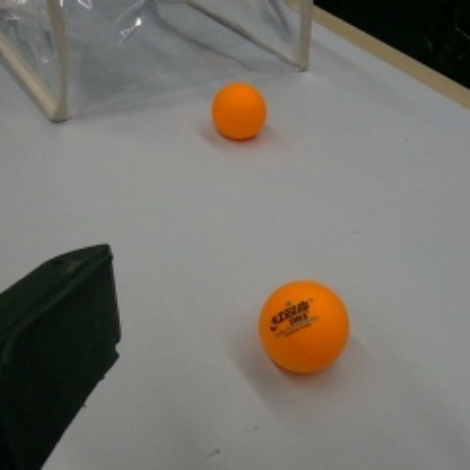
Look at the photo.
From the lens, the orange ping-pong ball at <304, 318> is about 6.8 in away.
The width across the orange ping-pong ball at <304, 318> works out to 1.5 in.
